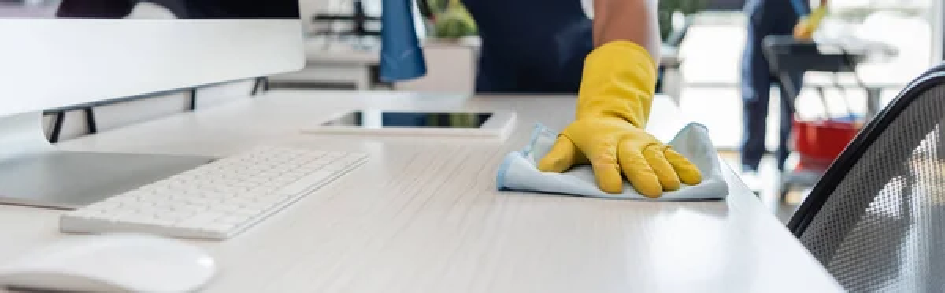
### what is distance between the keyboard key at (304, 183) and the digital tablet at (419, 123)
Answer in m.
0.461

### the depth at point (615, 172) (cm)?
124.0

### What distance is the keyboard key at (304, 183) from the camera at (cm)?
125.1

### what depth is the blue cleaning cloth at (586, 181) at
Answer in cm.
126.4

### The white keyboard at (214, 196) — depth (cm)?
117.0

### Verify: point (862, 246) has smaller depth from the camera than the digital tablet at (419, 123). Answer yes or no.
Yes

